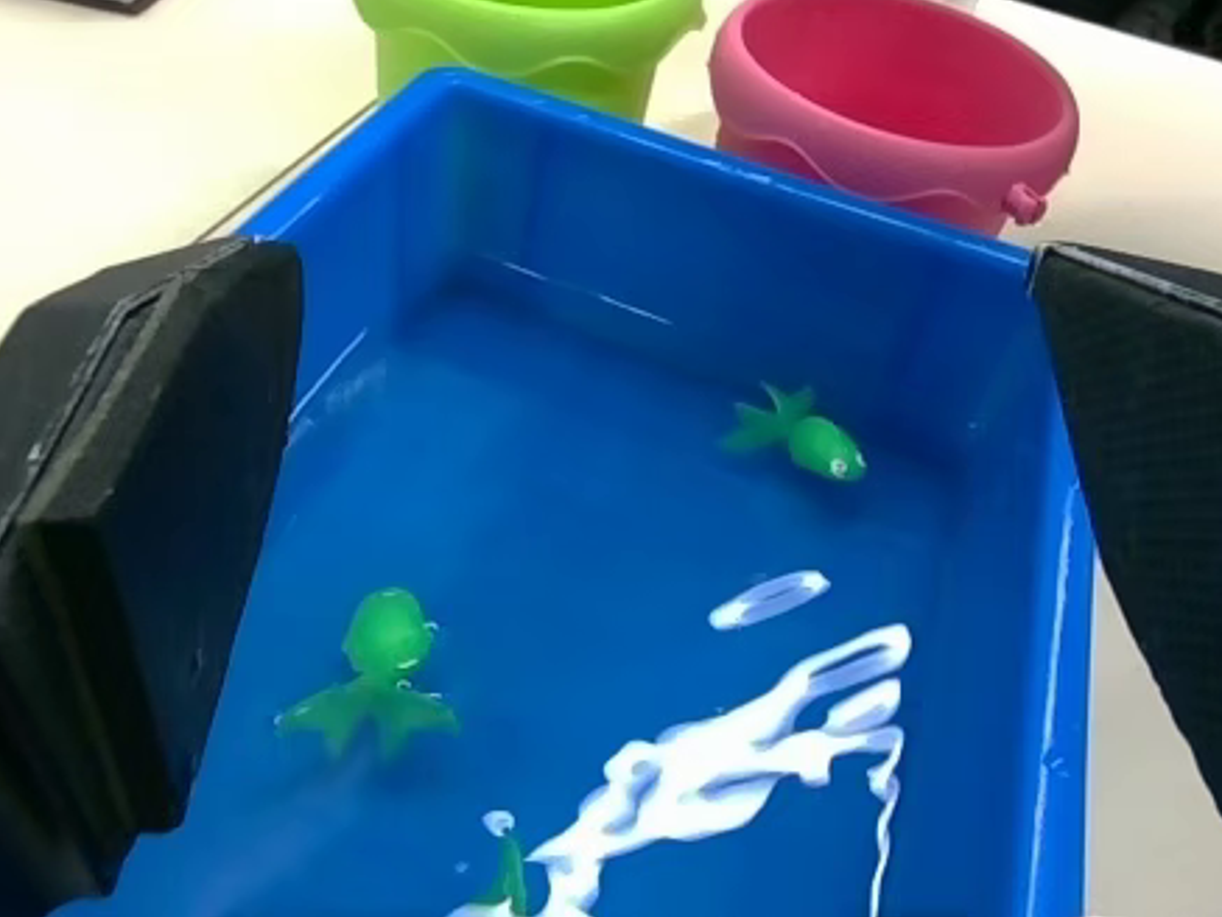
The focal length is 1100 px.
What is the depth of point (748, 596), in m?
0.264
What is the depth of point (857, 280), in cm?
28.6
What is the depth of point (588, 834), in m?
0.210
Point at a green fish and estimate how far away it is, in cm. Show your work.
Pixel: (823, 448)
Edges: (737, 411), (858, 446)
Span in the image = √((858 - 737)² + (446 - 411)²) = 126 px
Real span ≈ 3.5 cm
Depth = focal length × real span / span in the image = 1100 × 3.5 / 126 = 30.6 cm
